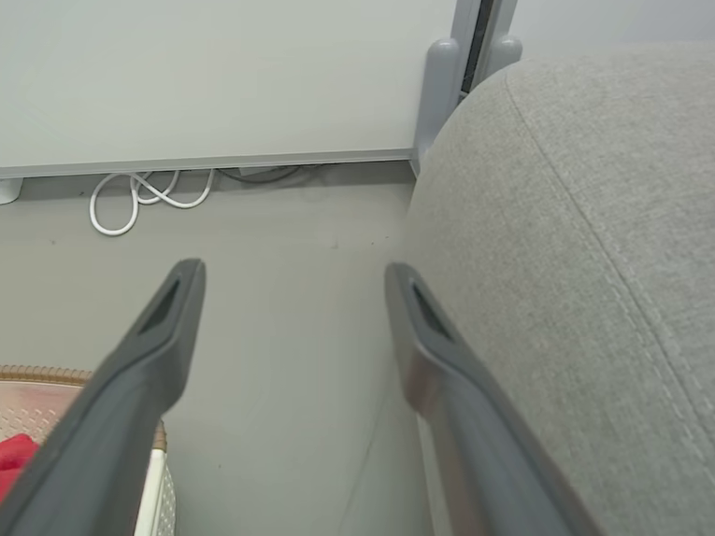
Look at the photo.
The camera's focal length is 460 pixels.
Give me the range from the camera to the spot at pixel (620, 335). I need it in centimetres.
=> 17.7
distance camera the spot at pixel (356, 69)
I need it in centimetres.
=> 59.6
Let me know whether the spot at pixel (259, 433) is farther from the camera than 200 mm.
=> yes
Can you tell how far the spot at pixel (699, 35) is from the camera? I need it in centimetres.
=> 61.9
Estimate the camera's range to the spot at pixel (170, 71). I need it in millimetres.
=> 559
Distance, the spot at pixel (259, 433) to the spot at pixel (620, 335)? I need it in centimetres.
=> 38.9
